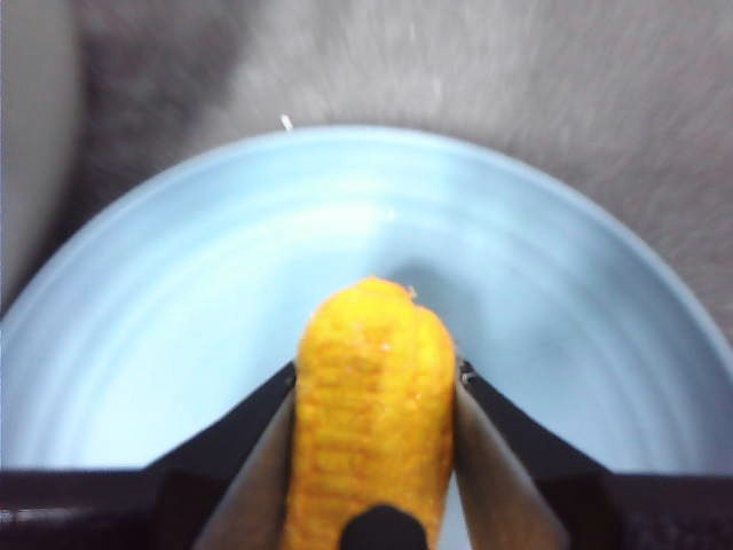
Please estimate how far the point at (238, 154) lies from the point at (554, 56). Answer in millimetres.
Approximately 106 mm.
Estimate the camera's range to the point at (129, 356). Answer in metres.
Approximately 0.15 m.
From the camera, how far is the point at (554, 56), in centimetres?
Approximately 17 cm.
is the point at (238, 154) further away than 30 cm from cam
No.
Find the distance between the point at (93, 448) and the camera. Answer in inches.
Approximately 6 in.
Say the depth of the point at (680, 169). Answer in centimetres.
Approximately 15 cm.
